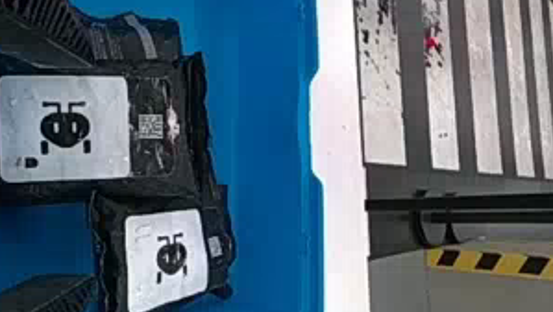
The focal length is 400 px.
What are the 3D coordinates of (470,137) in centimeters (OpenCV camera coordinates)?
(133.1, -12.5, 292.0)

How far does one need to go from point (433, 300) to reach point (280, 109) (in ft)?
7.331

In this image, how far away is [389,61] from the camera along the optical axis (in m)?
2.179

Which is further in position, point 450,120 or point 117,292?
point 450,120

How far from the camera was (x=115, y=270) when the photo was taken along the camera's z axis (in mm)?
202

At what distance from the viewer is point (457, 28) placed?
2.951 metres

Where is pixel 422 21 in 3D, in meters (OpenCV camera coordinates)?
(0.871, -0.814, 2.539)

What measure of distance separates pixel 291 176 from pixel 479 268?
2116 millimetres

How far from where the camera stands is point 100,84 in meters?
0.198

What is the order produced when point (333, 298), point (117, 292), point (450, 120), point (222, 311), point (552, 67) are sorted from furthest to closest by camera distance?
1. point (552, 67)
2. point (450, 120)
3. point (333, 298)
4. point (222, 311)
5. point (117, 292)

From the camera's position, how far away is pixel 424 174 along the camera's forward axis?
7.711 ft

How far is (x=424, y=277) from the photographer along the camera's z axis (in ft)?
7.377

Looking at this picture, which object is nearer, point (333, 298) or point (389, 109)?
point (333, 298)

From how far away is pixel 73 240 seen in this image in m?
0.241

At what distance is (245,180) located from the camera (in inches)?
13.07

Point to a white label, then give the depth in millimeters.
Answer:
(61,128), 186 millimeters

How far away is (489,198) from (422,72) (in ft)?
4.164

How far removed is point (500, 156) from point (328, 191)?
336.5 centimetres

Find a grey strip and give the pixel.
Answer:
(137, 36)
